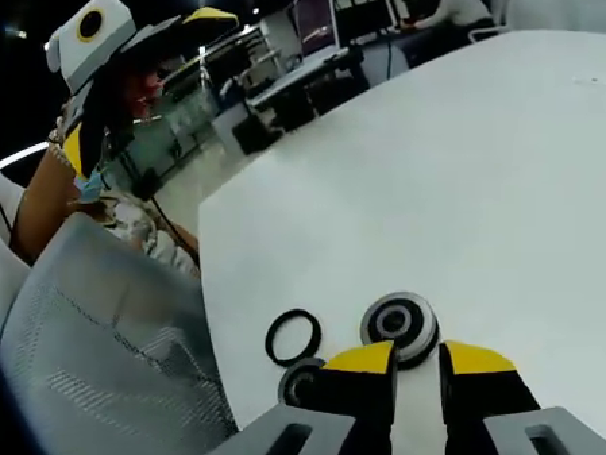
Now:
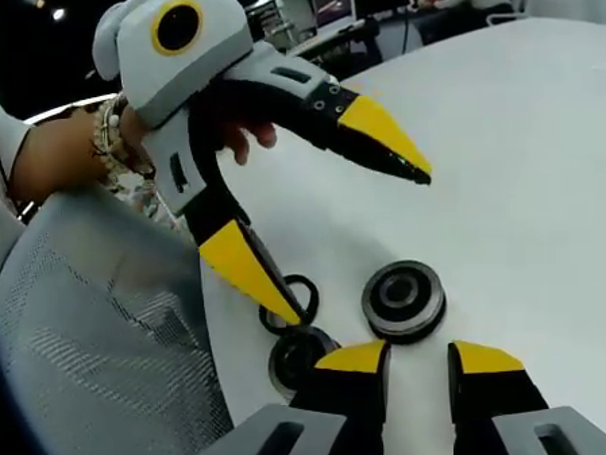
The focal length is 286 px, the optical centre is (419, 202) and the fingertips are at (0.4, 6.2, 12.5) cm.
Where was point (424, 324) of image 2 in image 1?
[419, 351]
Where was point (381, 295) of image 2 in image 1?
[377, 325]
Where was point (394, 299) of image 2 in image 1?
[390, 329]
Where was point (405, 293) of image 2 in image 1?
[400, 323]
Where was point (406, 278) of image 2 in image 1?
[400, 309]
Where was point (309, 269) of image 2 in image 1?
[309, 302]
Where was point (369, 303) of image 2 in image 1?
[366, 333]
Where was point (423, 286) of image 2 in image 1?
[415, 316]
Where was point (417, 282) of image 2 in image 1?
[410, 313]
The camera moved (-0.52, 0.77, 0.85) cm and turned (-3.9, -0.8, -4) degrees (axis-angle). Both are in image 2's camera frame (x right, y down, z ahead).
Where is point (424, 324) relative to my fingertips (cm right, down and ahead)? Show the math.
Same point in image 1: (419, 351)
Lens distortion: too large to triangulate
Estimated depth ≈ 12.3 cm
Right of the camera ≈ 0.2 cm
Down from the camera ≈ 5.6 cm
Offset = (right, down, depth) - fingertips = (0.2, 5.6, 12.3) - (0.4, 6.2, 12.5) = (-0.2, -0.6, -0.2) cm
Between the fingers? yes
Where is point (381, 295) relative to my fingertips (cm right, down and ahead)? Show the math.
Same point in image 1: (377, 325)
Lens distortion: small
With the camera's turn undone = (377, 325) rotated by (3.9, 0.8, 4) degrees = (375, 299)
Shift in x = 375 - 381 = -6 px, too small to triangulate
Estimated depth ≈ 13.5 cm
Right of the camera ≈ -1.9 cm
Down from the camera ≈ 4.6 cm
Offset = (right, down, depth) - fingertips = (-1.9, 4.6, 13.5) - (0.4, 6.2, 12.5) = (-2.3, -1.6, 1.0) cm
Between the fingers? maybe
